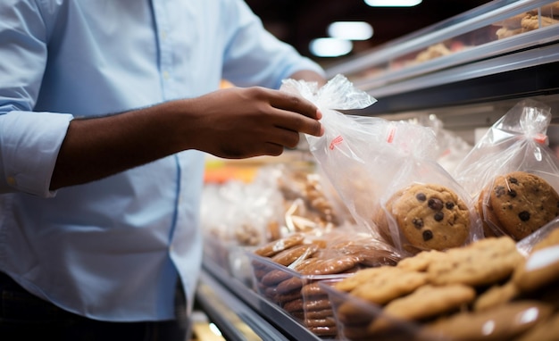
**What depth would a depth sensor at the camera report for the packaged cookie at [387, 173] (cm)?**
92.9 cm

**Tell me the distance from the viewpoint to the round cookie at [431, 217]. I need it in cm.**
82.7 cm

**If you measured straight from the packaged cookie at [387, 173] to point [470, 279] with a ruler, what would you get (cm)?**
27.0 cm

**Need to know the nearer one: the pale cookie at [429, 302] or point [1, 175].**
the pale cookie at [429, 302]

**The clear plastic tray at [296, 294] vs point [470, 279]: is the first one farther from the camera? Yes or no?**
yes

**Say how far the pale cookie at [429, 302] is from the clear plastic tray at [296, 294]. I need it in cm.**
24.4 cm

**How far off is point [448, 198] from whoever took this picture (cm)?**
83.9 cm

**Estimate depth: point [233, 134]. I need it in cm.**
84.3 cm

